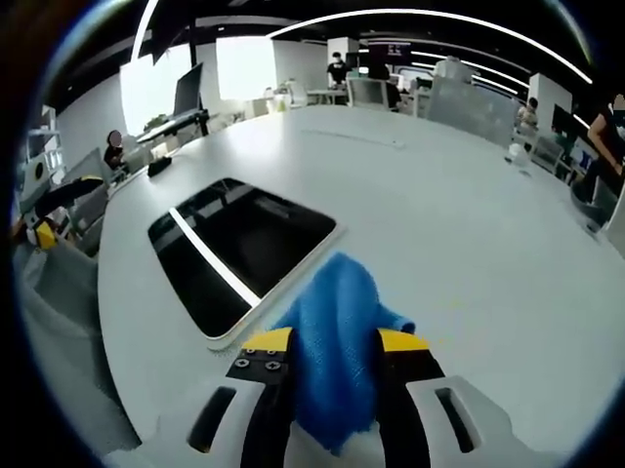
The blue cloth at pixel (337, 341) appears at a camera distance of 3.7 inches.
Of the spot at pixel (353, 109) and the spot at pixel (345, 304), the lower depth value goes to the spot at pixel (345, 304).
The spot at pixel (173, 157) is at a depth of 19.6 inches.
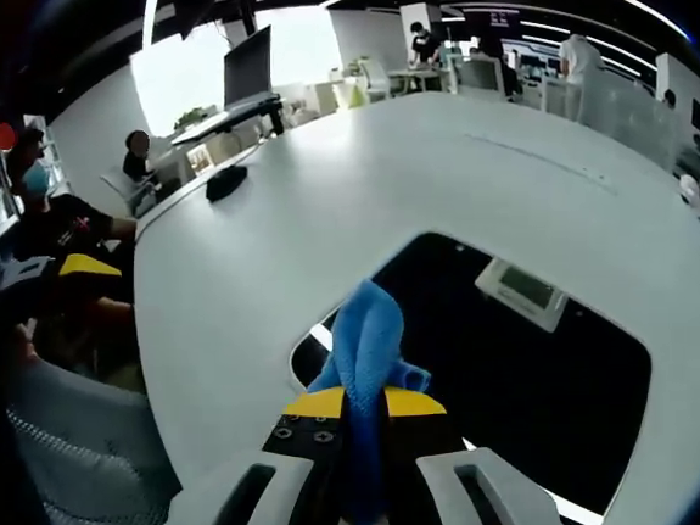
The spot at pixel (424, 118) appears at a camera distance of 20.4 inches.
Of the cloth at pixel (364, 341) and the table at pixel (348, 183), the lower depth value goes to the cloth.
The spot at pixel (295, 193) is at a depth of 12.7 inches.
